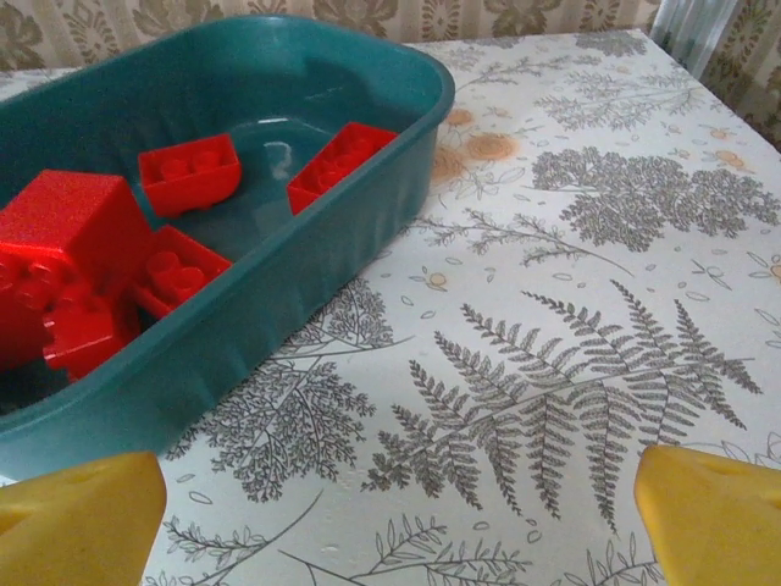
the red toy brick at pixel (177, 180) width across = 4.8 cm
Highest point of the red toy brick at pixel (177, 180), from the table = 2.7 cm
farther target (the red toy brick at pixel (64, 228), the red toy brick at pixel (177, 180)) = The red toy brick at pixel (177, 180)
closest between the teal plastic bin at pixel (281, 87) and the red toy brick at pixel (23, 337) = The red toy brick
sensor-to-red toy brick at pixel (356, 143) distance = 25.7 cm
